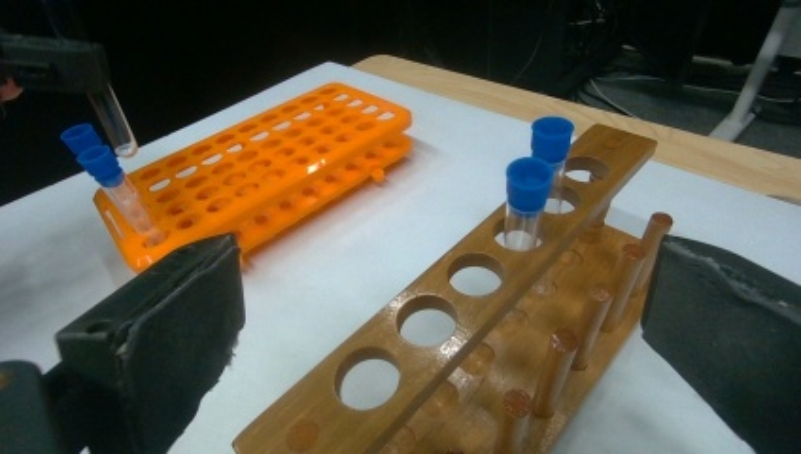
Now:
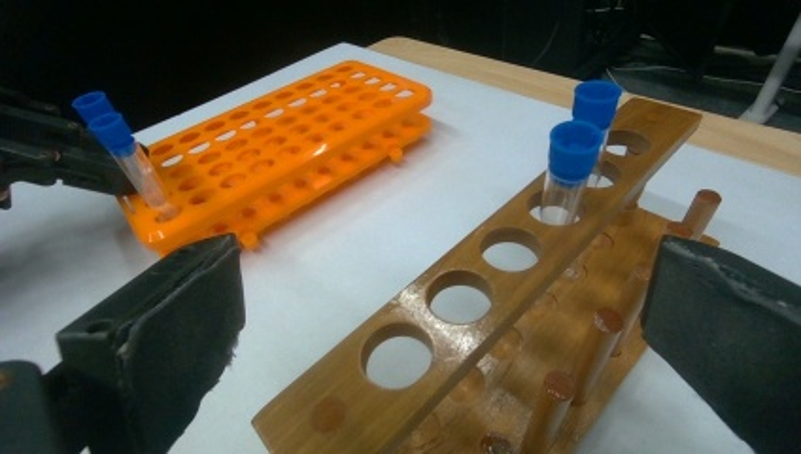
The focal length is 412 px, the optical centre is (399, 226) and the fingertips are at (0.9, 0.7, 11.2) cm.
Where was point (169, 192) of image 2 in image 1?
[156, 216]
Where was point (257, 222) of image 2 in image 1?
[244, 243]
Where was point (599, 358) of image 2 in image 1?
[559, 374]
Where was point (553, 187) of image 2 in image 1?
[513, 216]
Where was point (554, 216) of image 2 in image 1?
[516, 241]
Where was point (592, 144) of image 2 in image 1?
[545, 179]
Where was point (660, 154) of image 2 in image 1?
[616, 180]
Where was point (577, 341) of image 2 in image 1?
[543, 356]
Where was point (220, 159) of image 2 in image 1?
[206, 183]
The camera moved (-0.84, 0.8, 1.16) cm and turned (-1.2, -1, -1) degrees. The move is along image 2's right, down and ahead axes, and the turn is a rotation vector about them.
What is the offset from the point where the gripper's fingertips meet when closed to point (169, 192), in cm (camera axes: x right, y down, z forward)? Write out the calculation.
Match in image 1: (156, 216)
Lens distortion: small, but there's too little parallax to triangulate reliably
Estimated depth ≈ 28.0 cm
Right of the camera ≈ -15.8 cm
Down from the camera ≈ -2.4 cm
From the fingertips = (right, down, depth) - fingertips = (-15.8, -2.4, 28.0) - (0.9, 0.7, 11.2) = (-16.7, -3.1, 16.8) cm
Between the fingers? no
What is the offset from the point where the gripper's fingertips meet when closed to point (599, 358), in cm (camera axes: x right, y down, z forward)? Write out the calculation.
Match in image 1: (559, 374)
Lens distortion: small
With the camera's turn undone = (559, 374) rotated by (1.2, 1, 1) degrees = (564, 368)
Disparity in x = 564 - 599 = -35 px
Pixels from centre = 564 - 399 = 165 px
Depth = (focal length · move right - pixels from centre · move ahead) / disparity = (412 · (-0.84) - 165 · 1.16) / (-35) = (-346.08 - 191.4) / (-35) = -537.48 / (-35) = 15.4 cm
Right of the camera = (x - centre x) · depth / focal length = (599 - 399) · 15.4 / 412 = 7.5 cm
Down from the camera = (y - centre y) · depth / focal length = (358 - 226) · 15.4 / 412 = 4.9 cm
From the fingertips = (right, down, depth) - fingertips = (7.5, 4.9, 15.4) - (0.9, 0.7, 11.2) = (6.6, 4.2, 4.2) cm
Between the fingers? no
